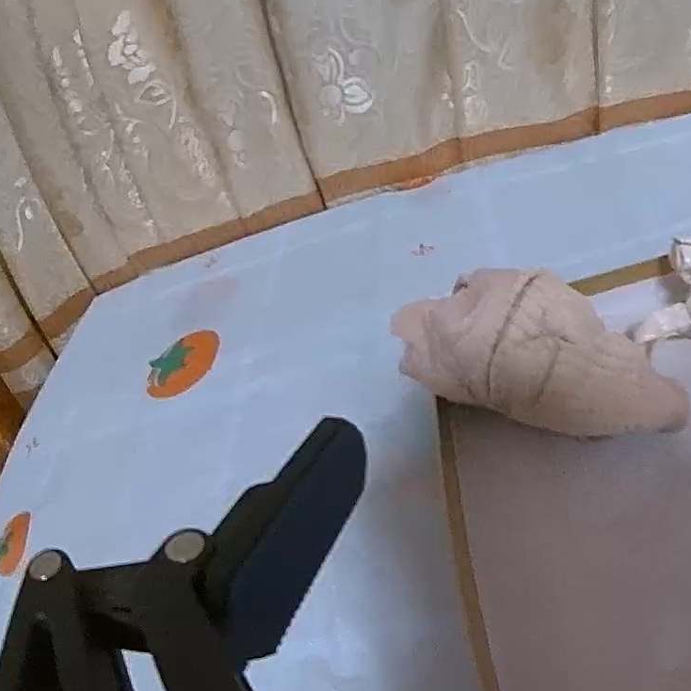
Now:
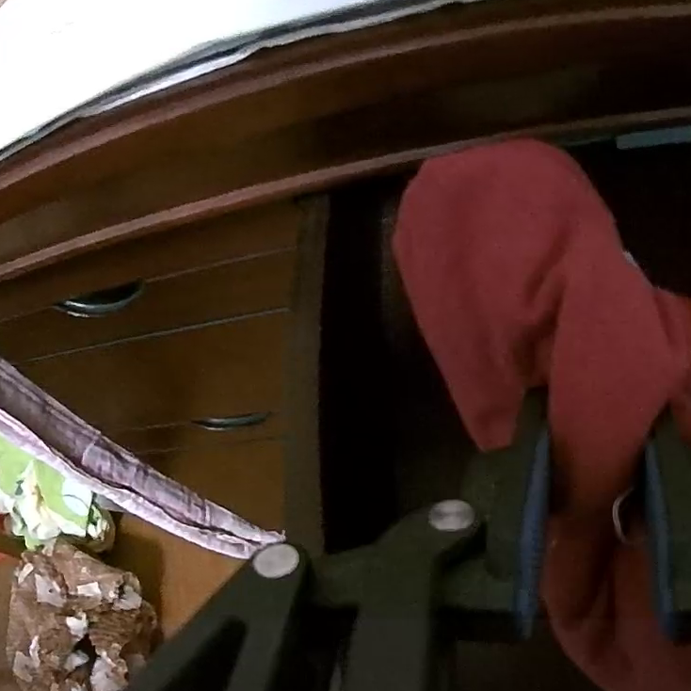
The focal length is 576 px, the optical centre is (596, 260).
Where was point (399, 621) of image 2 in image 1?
on the gripper
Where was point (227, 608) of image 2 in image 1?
on the gripper
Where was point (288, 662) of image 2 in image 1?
on the gripper
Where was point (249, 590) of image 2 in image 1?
on the gripper
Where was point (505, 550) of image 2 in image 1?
on the gripper
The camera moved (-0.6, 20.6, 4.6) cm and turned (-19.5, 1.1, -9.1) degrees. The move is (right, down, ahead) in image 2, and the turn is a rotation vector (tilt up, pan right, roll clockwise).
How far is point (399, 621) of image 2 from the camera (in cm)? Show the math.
In image 1: it moves with the camera, so can't triangulate
Estimated depth ≈ 5.7 cm
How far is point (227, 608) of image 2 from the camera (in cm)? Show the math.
In image 1: it moves with the camera, so can't triangulate
Estimated depth ≈ 5.3 cm
